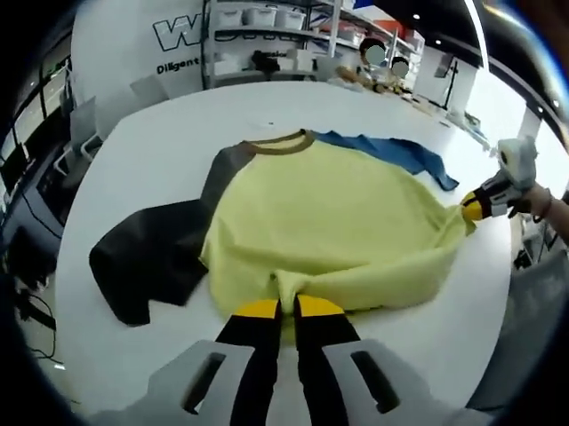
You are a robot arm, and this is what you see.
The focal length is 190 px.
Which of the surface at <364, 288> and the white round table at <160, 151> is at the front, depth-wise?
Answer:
surface at <364, 288>
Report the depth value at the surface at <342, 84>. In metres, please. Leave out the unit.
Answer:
0.907
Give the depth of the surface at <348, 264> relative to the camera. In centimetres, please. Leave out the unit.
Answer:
16.6
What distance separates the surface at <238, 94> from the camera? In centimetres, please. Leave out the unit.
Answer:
59.3
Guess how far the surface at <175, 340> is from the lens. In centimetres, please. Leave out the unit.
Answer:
10.9
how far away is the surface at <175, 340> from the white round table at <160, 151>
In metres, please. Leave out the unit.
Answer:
0.335
